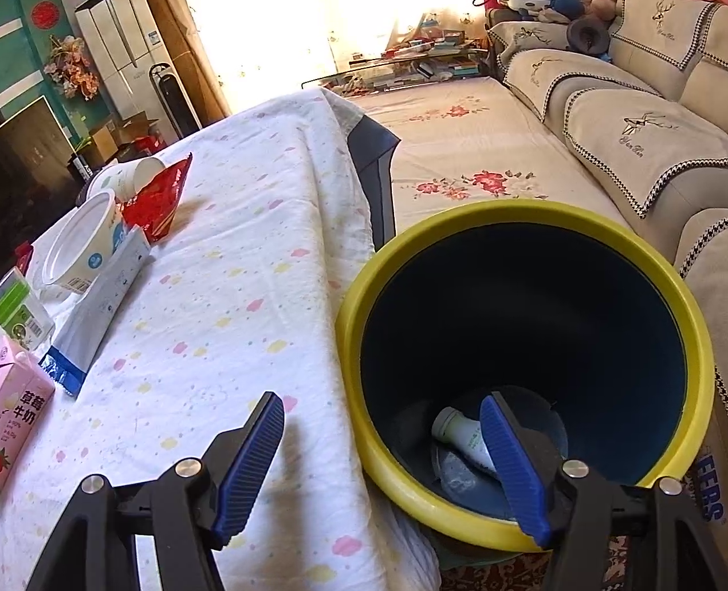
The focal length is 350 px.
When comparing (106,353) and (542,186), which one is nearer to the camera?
(106,353)

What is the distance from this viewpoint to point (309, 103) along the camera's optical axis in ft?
1.131

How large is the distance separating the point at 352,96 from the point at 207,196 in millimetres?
2215

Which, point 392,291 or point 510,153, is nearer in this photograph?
point 392,291

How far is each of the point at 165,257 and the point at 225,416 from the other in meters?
0.153

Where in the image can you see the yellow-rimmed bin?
(522, 222)

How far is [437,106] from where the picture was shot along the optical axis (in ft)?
5.389

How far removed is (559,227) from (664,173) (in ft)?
2.207

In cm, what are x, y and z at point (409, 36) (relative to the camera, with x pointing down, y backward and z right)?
(-191.1, -206.7, 30.8)

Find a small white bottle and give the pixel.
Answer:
[459,431]

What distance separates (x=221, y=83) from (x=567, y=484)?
3.087m

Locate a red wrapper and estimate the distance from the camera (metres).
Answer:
(158,202), 0.251 metres

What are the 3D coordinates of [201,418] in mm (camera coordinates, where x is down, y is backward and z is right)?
(53, -135, -72)

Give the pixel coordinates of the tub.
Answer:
(81, 245)

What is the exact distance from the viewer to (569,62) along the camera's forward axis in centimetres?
107.6

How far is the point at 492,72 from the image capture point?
6.048 feet

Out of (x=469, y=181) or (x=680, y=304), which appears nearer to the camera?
(x=680, y=304)

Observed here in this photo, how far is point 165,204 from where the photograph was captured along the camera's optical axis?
24.8 centimetres

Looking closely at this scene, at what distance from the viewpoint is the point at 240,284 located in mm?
186

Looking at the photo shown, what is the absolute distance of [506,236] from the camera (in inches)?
9.77

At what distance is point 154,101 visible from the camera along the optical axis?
1868 mm
